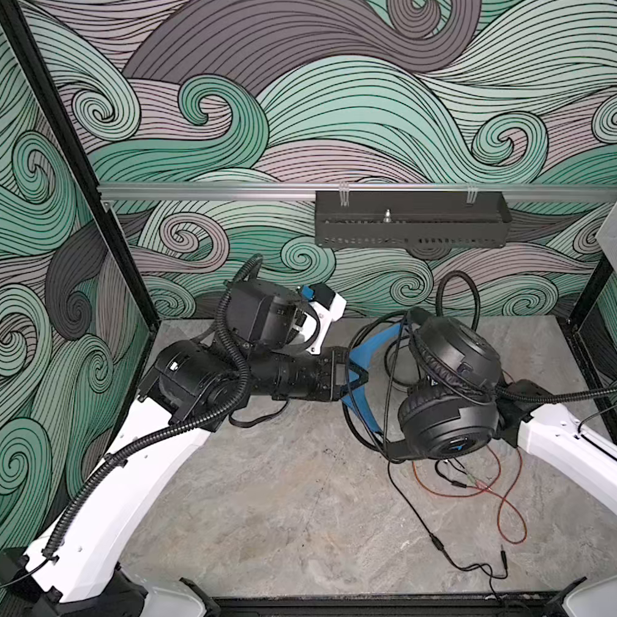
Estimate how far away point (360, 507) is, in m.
0.90
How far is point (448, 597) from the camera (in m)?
0.82
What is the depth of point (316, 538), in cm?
86.3
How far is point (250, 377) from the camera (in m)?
0.45
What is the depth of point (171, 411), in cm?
40.1
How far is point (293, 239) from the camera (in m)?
1.10
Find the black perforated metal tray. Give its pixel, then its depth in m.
(415, 219), 0.983 m
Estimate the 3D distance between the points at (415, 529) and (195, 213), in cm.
85.2
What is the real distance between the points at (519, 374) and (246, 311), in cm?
90.6
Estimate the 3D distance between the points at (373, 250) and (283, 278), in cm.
25.8
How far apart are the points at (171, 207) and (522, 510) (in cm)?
101.5
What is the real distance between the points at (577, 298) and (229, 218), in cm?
95.4
